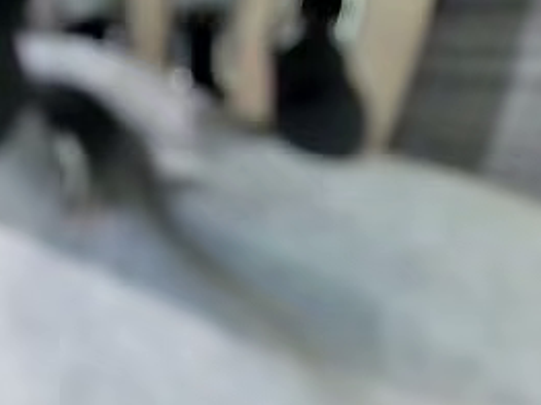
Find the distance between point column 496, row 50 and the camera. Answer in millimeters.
Maybe 459 millimeters.
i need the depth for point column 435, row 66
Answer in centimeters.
Somewhere near 47.9 centimeters.
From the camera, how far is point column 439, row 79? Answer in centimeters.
I'd estimate 47.5 centimeters.
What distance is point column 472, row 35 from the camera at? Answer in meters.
0.472 meters from the camera.
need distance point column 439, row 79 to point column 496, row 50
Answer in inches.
Close to 1.6 inches.
